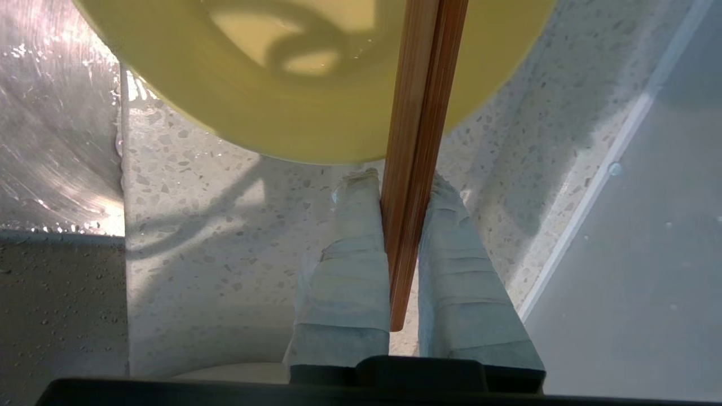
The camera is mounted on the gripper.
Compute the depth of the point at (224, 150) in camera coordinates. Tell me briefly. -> 14.9 cm from the camera.
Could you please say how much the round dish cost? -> I'm sorry, but I can't tell the dish's price from a photo.
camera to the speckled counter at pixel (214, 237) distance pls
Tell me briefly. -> Close to 16.6 cm.
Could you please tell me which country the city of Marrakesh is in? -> Morocco
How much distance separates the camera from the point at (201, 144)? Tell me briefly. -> The depth is 14.6 cm.
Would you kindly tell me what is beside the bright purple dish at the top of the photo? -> The dish at the top is actually yellow, not purple, and it sits on a speckled surface.
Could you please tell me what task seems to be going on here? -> Gripping and moving wooden sticks
